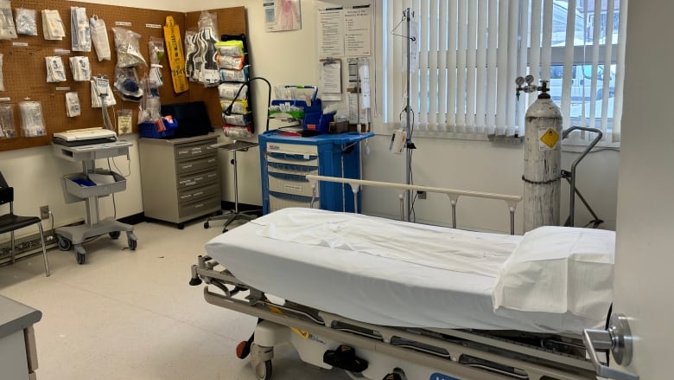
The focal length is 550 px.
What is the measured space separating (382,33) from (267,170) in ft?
5.02

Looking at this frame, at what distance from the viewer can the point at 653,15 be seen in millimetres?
795

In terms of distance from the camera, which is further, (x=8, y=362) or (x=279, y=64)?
(x=279, y=64)

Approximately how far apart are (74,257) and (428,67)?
3360 millimetres

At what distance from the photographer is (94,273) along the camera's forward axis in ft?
14.2

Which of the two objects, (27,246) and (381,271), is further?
(27,246)

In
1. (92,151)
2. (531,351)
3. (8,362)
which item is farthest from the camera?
(92,151)

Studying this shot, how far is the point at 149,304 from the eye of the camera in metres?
3.71

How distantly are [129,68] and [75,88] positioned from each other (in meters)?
0.58

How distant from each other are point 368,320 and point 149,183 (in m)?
3.85

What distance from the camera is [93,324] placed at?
3449 mm

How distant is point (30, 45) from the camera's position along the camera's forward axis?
449 cm

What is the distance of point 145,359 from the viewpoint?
300 cm

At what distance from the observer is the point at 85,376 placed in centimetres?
285

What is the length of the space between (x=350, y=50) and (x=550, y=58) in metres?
1.70

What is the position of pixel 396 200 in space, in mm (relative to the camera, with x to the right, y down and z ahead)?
(524, 92, 4836)

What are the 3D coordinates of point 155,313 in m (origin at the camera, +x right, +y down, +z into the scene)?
(-1.18, 0.80, 3.56)

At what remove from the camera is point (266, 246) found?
2.61m

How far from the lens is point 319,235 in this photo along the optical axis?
109 inches

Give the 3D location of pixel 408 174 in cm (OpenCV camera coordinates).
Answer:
(56, -12, 429)

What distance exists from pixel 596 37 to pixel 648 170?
3.23m

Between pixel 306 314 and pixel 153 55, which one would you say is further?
pixel 153 55

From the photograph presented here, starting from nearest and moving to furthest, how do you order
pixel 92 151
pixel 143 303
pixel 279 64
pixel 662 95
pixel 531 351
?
pixel 662 95 → pixel 531 351 → pixel 143 303 → pixel 92 151 → pixel 279 64
